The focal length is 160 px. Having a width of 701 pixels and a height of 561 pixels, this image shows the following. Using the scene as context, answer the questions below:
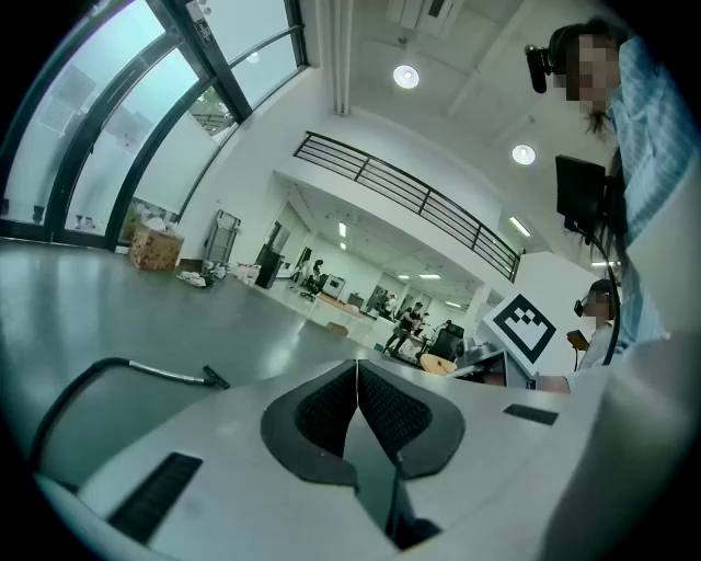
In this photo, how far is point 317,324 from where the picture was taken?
300.2 centimetres

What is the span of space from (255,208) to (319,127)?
8.043ft

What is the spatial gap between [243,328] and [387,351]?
118.40 inches

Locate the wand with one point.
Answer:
(165,374)

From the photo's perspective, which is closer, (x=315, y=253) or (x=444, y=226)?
(x=444, y=226)

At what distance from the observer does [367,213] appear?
308.8 centimetres

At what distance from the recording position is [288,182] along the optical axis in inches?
141.28

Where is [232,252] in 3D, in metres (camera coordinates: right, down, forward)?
(-2.615, -0.571, 3.012)

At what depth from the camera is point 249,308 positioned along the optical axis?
2130 millimetres

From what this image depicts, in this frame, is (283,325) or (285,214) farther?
(285,214)

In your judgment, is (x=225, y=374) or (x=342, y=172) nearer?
(x=225, y=374)

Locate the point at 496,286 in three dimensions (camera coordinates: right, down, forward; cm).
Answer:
(338.3, 16.9, 333.3)

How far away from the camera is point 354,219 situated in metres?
4.207

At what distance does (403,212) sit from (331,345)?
2770mm

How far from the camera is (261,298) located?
108.65 inches

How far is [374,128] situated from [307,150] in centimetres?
171.6

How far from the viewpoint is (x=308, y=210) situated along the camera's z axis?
5.752 metres

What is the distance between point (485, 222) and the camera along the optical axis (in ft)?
11.445
